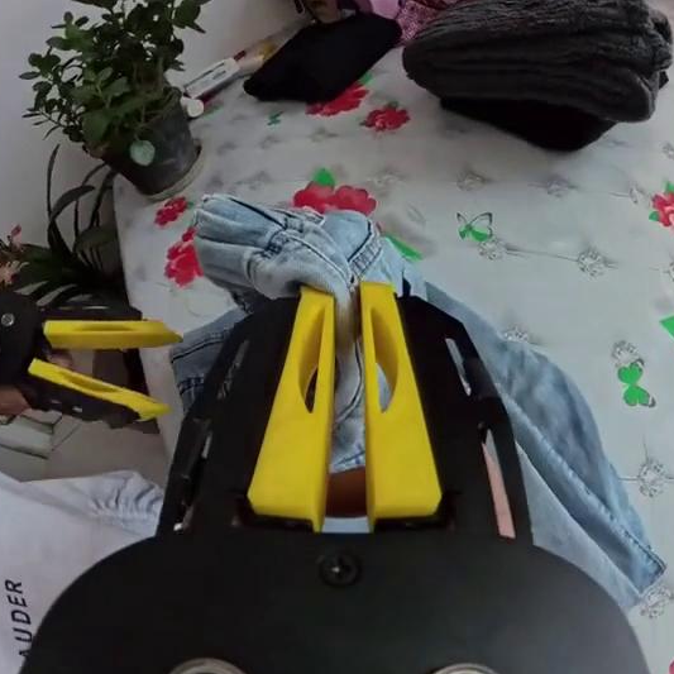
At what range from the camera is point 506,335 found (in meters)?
0.328

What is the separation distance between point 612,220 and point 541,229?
94 millimetres

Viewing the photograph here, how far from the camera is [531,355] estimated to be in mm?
282

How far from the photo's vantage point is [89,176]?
779mm

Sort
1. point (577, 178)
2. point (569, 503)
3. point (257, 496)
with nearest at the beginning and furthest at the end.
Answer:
point (257, 496) < point (569, 503) < point (577, 178)

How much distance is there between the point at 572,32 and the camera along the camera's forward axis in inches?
9.33

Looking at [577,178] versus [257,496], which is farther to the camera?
[577,178]

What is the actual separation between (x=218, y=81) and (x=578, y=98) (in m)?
0.904

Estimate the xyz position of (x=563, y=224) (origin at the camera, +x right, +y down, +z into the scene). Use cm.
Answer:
(26.5, -12.4, 35.0)

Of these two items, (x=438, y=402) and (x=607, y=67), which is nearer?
(x=438, y=402)

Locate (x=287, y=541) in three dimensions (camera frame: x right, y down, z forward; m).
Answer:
(-0.008, 0.033, 0.052)

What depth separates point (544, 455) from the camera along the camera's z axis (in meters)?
0.242

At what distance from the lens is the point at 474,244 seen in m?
0.380

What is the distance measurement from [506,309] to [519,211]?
134mm

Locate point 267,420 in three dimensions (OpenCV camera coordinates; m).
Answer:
(-0.015, 0.019, 0.077)

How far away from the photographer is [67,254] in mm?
895

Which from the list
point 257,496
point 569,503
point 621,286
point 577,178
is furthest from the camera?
point 577,178

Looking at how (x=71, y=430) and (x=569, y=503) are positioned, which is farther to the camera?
(x=71, y=430)

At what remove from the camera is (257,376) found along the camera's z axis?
8.6cm

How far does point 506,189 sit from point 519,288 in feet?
0.484

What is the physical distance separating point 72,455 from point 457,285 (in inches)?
76.62

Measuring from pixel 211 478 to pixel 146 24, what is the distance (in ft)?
2.250

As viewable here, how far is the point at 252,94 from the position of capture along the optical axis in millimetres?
691
